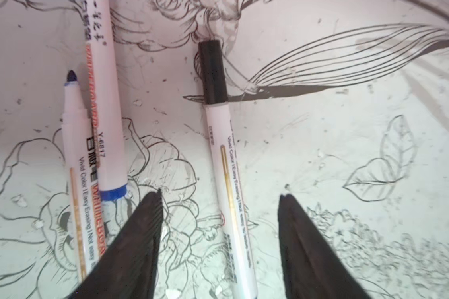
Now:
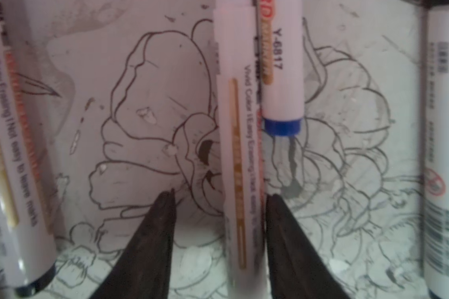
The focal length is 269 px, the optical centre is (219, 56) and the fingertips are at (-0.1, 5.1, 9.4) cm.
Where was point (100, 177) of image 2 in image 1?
out of view
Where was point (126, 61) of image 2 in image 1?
[4, 164]
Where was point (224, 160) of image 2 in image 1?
[72, 224]
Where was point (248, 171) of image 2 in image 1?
[86, 229]
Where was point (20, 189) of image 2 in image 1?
out of view
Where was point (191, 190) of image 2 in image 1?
[54, 253]
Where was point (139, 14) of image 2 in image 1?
[15, 130]
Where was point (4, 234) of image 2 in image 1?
out of view
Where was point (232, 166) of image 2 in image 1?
[75, 227]
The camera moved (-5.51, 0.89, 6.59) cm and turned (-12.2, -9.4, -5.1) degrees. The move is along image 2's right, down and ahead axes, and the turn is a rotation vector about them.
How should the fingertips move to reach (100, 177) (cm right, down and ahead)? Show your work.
Same point in image 1: out of view, so can't triangulate
Depth ≈ 9.5 cm
Right of the camera ≈ -4.2 cm
Down from the camera ≈ 4.0 cm
From the fingertips = (right, down, depth) - fingertips = (-4.2, 4.0, 9.5) - (-0.1, 5.1, 9.4) = (-4.1, -1.1, 0.1) cm
Between the fingers? maybe
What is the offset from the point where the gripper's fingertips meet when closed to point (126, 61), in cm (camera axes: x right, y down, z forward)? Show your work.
Same point in image 1: (4, 164)
Lens distortion: small
With the camera's turn undone = (4, 164) rotated by (12.2, 9.4, 5.1) degrees = (72, 80)
Shift in x = 72 - 126 = -54 px
Pixels from centre = 72 - 219 = -147 px
Depth = (focal length · move right - pixels from centre · move ahead) / shift = (269 · (-5.51) - (-147) · 6.59) / (-54) = (-1482.19 - (-968.73)) / (-54) = -513.46 / (-54) = 9.5 cm
Right of the camera = (x - centre x) · depth / focal length = (126 - 219) · 9.5 / 269 = -3.3 cm
Down from the camera = (y - centre y) · depth / focal length = (61 - 56) · 9.5 / 269 = 0.2 cm
From the fingertips = (right, down, depth) - fingertips = (-3.3, 0.2, 9.5) - (-0.1, 5.1, 9.4) = (-3.2, -4.9, 0.1) cm
Between the fingers? no
